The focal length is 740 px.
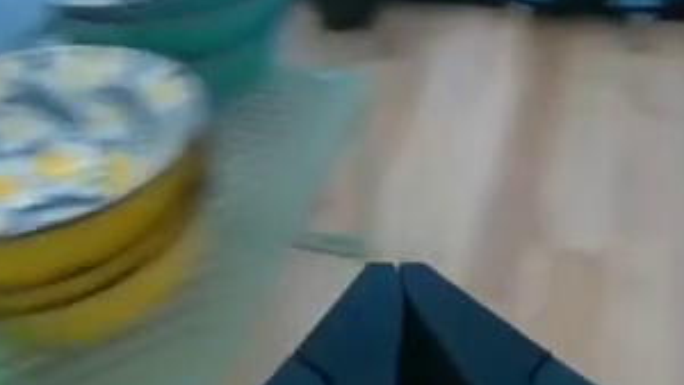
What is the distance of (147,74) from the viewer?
10.88 inches

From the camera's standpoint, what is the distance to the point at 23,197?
0.218 metres

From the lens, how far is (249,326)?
28.4cm

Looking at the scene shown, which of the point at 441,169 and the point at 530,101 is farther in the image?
the point at 530,101

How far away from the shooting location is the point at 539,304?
442 mm

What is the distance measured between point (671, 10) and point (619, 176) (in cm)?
22.4

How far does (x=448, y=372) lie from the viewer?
3.00 inches

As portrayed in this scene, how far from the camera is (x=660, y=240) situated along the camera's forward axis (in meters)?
0.469

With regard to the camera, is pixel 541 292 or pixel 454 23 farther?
pixel 454 23

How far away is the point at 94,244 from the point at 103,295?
0.021 m

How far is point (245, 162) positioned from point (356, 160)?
21.3cm

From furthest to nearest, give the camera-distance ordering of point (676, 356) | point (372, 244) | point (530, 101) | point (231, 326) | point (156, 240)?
point (530, 101) → point (372, 244) → point (676, 356) → point (231, 326) → point (156, 240)

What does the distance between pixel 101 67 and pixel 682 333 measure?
1.115 feet

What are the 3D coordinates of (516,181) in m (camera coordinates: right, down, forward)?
(0.123, -0.008, 0.521)

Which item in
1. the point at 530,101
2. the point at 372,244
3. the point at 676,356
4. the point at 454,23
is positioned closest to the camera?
the point at 676,356

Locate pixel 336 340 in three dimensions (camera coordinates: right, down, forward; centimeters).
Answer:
(-0.1, 1.6, 7.9)

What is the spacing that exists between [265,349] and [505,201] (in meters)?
0.193

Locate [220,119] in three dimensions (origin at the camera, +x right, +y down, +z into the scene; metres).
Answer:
(-0.063, -0.038, 0.383)

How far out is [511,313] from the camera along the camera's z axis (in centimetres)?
44.0

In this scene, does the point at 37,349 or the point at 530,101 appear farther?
the point at 530,101

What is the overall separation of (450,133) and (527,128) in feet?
0.192

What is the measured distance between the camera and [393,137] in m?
0.573

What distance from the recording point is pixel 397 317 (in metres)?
0.087
